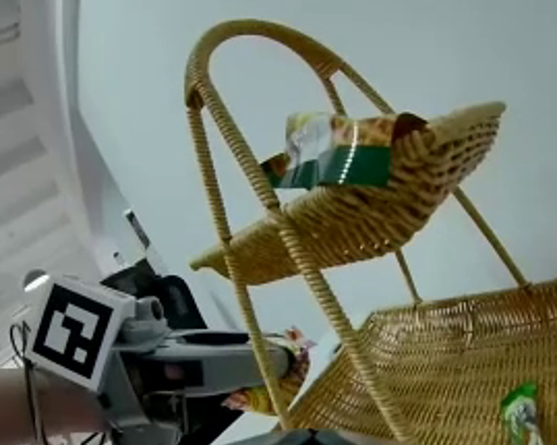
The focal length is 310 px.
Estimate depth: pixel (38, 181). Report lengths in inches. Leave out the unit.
162.2
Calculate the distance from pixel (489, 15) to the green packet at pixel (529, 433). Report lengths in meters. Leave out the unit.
0.370
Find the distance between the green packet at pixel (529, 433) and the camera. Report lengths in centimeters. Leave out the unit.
11.6
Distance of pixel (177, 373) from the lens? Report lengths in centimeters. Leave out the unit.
19.8
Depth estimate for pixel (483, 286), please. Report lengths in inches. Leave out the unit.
14.8
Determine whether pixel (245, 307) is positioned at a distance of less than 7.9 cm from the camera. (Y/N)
N
